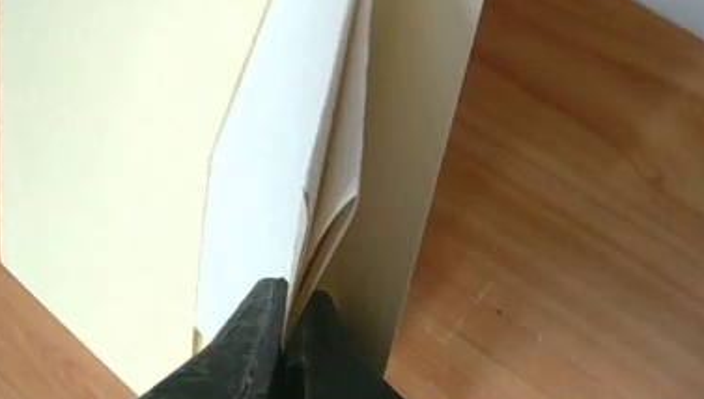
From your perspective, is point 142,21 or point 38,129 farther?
point 38,129

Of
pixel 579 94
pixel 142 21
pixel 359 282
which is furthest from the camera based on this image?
pixel 142 21

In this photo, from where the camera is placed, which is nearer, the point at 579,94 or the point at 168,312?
the point at 579,94

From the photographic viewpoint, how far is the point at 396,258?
0.505 ft

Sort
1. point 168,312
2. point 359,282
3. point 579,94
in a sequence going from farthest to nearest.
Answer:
point 168,312 > point 359,282 > point 579,94

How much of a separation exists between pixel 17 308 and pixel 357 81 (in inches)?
7.90

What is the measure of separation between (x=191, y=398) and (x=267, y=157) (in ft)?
0.279

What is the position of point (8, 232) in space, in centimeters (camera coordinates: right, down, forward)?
(-11.5, 1.1, 26.2)

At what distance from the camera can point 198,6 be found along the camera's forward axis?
0.559 ft

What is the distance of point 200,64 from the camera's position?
0.583 feet

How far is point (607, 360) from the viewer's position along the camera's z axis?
0.491ft

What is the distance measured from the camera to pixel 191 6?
0.172 meters

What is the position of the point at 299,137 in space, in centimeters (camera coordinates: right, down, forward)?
(-1.1, -1.2, 15.8)

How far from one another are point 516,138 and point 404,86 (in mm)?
22

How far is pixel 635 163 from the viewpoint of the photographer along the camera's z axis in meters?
0.131

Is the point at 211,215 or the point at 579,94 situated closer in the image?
the point at 579,94

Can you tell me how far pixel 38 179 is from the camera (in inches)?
9.41

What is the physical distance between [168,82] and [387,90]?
0.063 meters

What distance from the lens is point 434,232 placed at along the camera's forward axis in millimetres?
161

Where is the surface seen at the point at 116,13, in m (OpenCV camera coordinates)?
(-0.056, -0.044, 0.188)

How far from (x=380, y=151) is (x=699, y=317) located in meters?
0.062

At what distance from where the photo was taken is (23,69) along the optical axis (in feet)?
0.719
